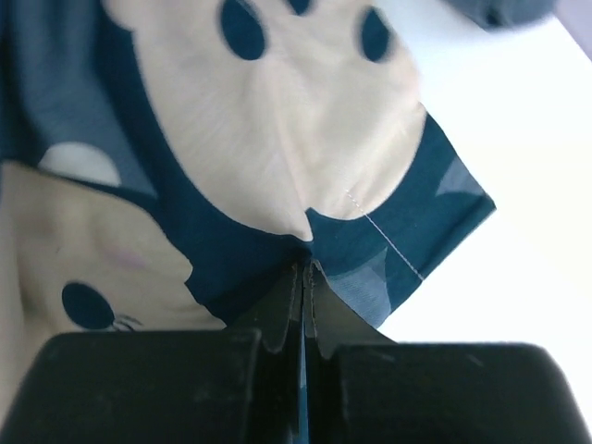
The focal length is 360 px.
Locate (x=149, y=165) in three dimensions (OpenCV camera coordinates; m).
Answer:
(-0.052, -0.020, 0.123)

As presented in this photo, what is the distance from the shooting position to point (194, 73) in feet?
0.397

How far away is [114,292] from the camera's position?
12.8cm

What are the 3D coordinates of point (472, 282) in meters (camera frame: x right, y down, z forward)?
(0.086, 0.030, 0.180)

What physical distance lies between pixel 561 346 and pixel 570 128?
0.127 meters

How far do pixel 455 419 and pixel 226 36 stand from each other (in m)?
0.129

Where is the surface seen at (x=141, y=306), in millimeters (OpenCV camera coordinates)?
(-58, 31, 131)

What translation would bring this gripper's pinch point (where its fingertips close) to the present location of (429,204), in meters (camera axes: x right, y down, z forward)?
(0.056, -0.027, 0.011)

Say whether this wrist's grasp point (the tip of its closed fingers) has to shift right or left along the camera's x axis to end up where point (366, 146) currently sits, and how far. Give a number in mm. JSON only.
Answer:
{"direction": "right", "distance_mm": 25}

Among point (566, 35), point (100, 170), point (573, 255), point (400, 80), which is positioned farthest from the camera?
point (573, 255)

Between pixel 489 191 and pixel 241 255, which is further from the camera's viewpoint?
pixel 489 191

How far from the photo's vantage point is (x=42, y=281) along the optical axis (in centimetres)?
12.2

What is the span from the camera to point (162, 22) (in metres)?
0.116

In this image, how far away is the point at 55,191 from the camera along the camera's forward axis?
11.8 cm

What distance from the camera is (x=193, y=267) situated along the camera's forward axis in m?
0.133

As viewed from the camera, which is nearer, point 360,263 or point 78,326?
point 78,326

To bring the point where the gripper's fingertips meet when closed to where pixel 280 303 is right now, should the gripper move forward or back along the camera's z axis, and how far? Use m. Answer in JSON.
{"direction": "back", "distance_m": 0.052}

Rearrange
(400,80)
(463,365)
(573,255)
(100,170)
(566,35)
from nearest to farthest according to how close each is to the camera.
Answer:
(463,365) → (100,170) → (400,80) → (566,35) → (573,255)

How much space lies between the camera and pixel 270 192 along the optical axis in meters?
0.131

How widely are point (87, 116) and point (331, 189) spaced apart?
0.088m

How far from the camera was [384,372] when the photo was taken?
3.2cm

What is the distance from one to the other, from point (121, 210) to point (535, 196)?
18.8 cm

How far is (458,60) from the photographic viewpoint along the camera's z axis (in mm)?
150

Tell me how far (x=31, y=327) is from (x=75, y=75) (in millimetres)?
87

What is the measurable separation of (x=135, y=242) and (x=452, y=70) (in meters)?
0.142

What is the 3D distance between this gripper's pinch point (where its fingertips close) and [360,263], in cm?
2.5

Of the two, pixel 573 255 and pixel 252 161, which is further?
pixel 573 255
